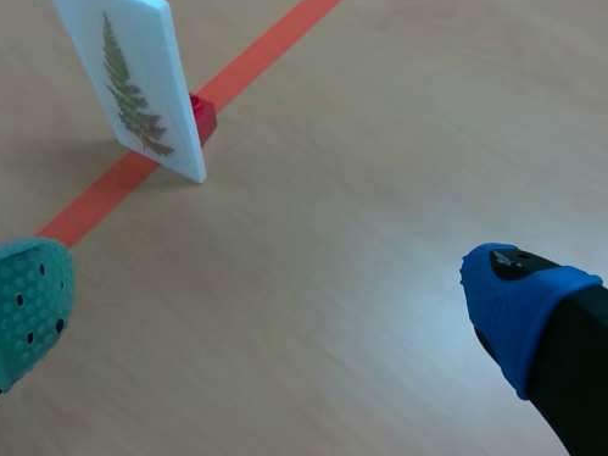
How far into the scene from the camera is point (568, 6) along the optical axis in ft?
1.066

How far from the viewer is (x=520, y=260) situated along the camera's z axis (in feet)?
0.302

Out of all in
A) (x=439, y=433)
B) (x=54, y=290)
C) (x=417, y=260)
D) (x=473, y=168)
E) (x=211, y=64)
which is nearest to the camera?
(x=54, y=290)

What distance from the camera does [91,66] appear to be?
21.8cm

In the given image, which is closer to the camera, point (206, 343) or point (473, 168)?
point (206, 343)

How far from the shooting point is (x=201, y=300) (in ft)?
0.797

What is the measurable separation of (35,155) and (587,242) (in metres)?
0.314

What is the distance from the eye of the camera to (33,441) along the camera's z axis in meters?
0.215

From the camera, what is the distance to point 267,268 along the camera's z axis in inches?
9.83

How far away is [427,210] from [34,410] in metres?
0.221

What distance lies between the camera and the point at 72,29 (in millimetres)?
201

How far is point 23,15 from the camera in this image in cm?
31.9

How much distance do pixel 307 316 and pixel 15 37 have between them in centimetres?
26.1

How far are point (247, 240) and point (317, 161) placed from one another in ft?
0.202

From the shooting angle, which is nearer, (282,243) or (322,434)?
(322,434)

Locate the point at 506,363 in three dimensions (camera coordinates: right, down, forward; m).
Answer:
(0.041, 0.028, 0.095)

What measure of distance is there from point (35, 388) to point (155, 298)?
0.069m

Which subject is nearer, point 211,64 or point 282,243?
point 282,243

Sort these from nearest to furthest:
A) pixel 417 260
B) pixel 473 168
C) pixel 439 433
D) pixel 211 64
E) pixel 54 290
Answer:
1. pixel 54 290
2. pixel 439 433
3. pixel 417 260
4. pixel 473 168
5. pixel 211 64

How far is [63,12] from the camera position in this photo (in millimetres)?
194

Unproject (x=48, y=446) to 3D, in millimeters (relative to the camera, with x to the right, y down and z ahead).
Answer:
(-117, 100, 214)

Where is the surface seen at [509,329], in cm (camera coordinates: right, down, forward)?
(4.0, 2.0, 9.1)

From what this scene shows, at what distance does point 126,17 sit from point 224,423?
0.176 metres
